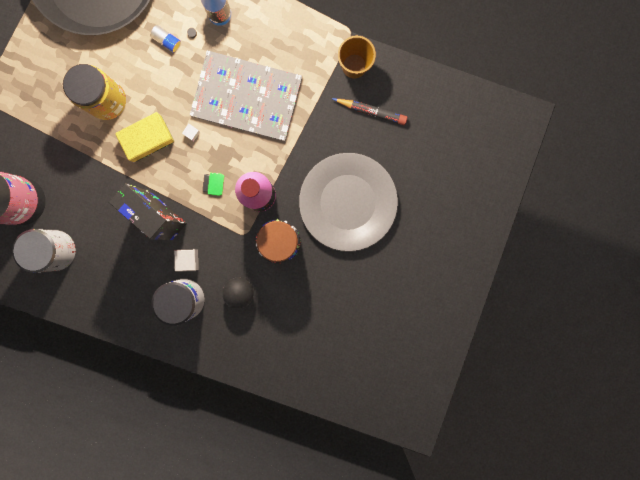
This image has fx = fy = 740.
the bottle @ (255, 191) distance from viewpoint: 3.9 ft.
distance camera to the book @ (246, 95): 4.5 ft.
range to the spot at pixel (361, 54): 4.4 ft.
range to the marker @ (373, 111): 4.4 ft.
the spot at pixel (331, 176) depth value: 4.5 ft.
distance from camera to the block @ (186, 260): 4.4 ft.
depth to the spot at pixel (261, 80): 4.5 ft.
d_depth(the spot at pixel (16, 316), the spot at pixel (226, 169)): 0.9 ft.
